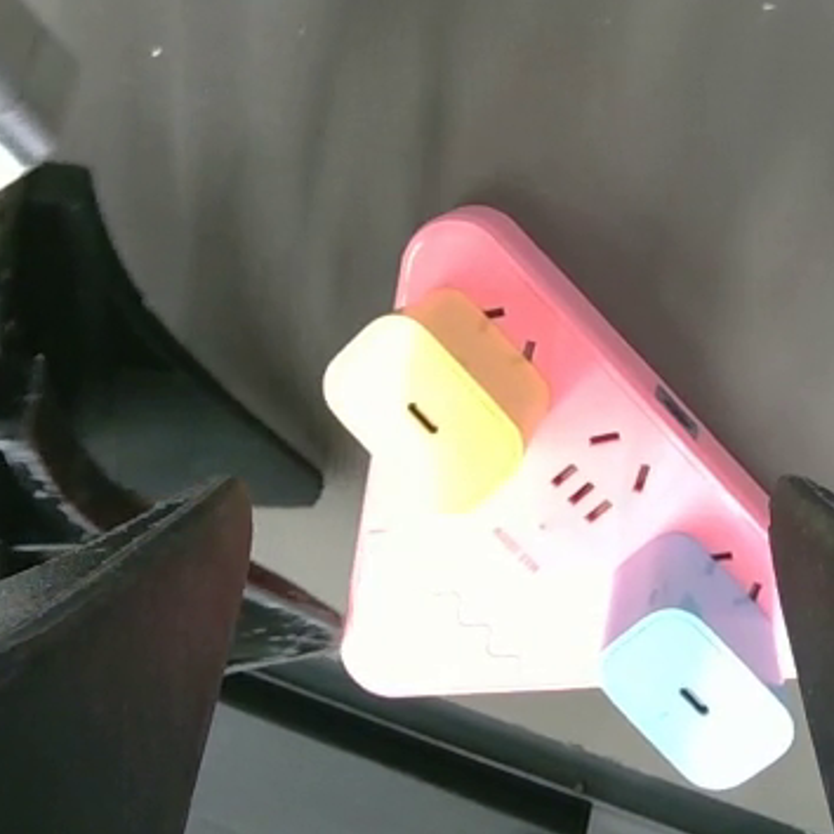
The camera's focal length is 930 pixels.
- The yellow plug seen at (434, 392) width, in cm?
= 4.3
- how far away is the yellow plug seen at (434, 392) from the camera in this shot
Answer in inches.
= 7.4
